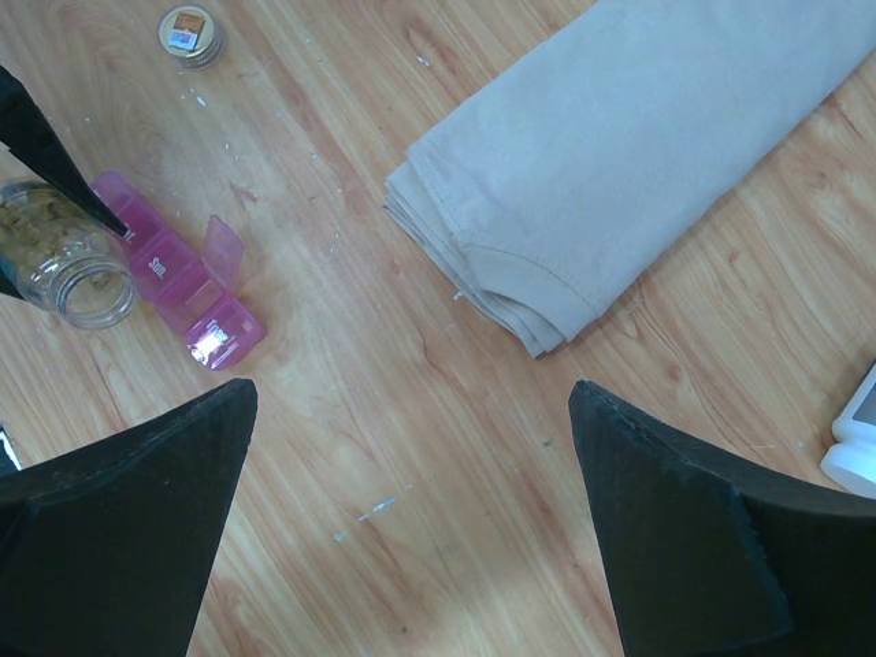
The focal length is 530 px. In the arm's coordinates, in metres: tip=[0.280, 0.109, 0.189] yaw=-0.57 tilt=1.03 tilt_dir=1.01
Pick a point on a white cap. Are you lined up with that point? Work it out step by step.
White cap: at (850, 461)
Spot straight below the gripper: (425, 403)
Gap right in the picture: about 0.230 m
Gap up in the picture: about -0.031 m
Picture right, in the arm's axes = (cos(yaw), sin(yaw)) = (cos(-0.57), sin(-0.57)) = (0.842, -0.540)
Picture up, in the arm's axes = (-sin(yaw), cos(yaw)) = (0.540, 0.842)
Move = gap right * picture right + gap up * picture up = 0.230 * (0.842, -0.540) + (-0.031) * (0.540, 0.842) = (0.177, -0.150) m
New position = tip + move = (0.280, 0.109) + (0.177, -0.150) = (0.457, -0.041) m
Distance to move = sqrt(0.177^2 + (-0.150)^2) = 0.232 m
Lined up (within 0.02 m)? 0.232 >= 0.02, so no
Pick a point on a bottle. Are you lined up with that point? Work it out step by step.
Bottle: at (62, 260)
Spot straight below the gripper: (425, 403)
Gap right in the picture: about -0.173 m
Gap up in the picture: about 0.065 m
Picture right, in the arm's axes = (cos(yaw), sin(yaw)) = (cos(-0.57), sin(-0.57)) = (0.842, -0.540)
Picture up, in the arm's axes = (-sin(yaw), cos(yaw)) = (0.540, 0.842)
Move = gap right * picture right + gap up * picture up = -0.173 * (0.842, -0.540) + 0.065 * (0.540, 0.842) = (-0.111, 0.148) m
New position = tip + move = (0.280, 0.109) + (-0.111, 0.148) = (0.169, 0.257) m
Distance to move = sqrt((-0.111)^2 + 0.148^2) = 0.185 m
Lined up (within 0.02 m)? 0.185 >= 0.02, so no
